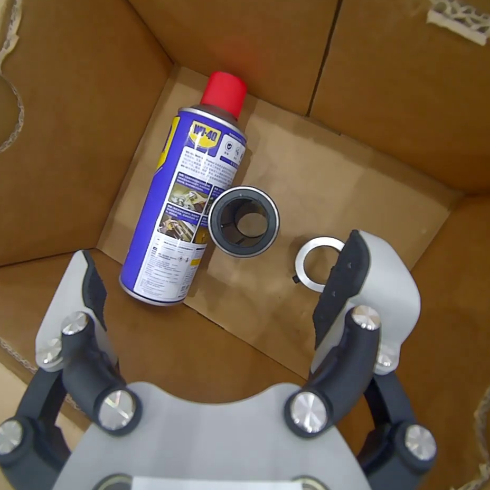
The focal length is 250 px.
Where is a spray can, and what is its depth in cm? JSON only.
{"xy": [186, 200], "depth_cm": 19.1}
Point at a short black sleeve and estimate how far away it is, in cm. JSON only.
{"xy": [244, 223], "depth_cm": 24.8}
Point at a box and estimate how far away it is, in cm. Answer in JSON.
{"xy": [52, 100], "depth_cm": 16.1}
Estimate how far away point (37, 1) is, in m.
0.122
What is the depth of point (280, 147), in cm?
23.3
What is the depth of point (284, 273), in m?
0.244
